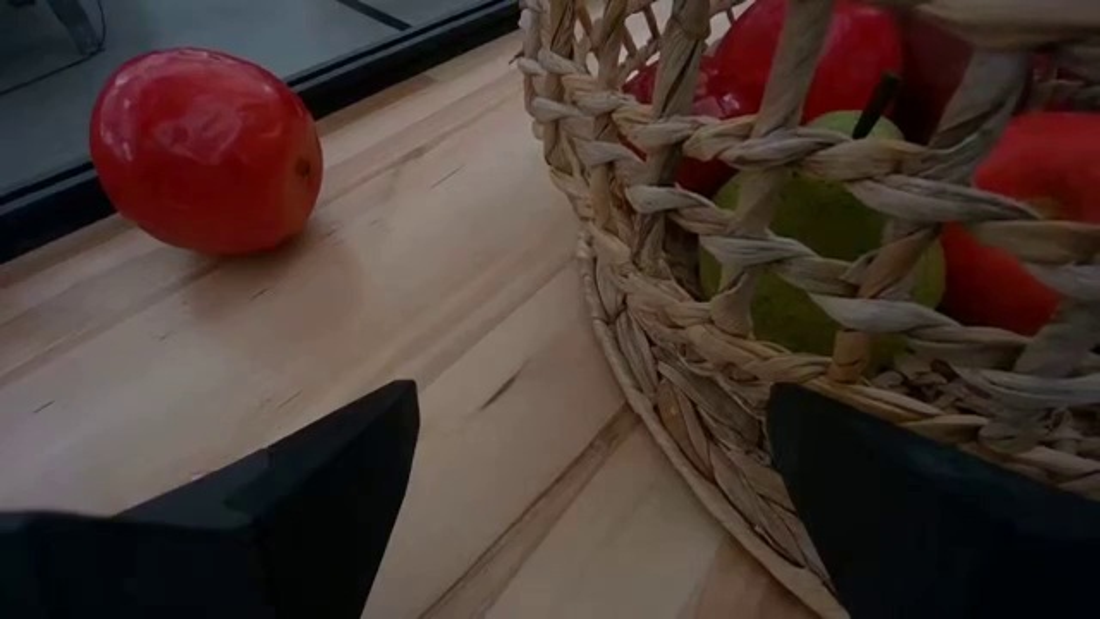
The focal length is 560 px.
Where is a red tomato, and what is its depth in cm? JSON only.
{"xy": [203, 131], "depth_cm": 20.9}
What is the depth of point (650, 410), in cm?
20.6
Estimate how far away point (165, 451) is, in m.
0.20
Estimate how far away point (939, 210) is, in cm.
8.0
